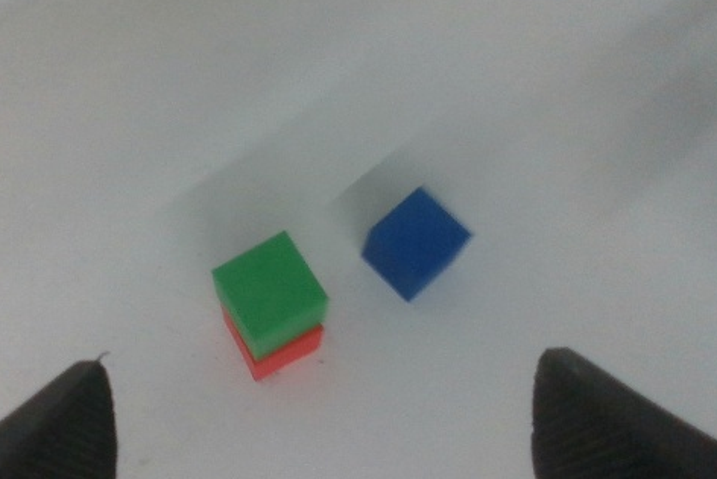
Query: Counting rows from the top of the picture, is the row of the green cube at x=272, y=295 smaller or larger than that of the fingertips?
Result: Smaller.
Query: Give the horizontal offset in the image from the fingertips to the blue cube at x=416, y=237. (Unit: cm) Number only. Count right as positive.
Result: +7.4
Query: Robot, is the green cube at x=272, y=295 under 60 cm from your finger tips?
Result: Yes.
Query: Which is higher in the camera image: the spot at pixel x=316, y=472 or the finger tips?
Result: The finger tips.
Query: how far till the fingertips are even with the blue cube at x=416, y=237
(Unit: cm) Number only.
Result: 32.2
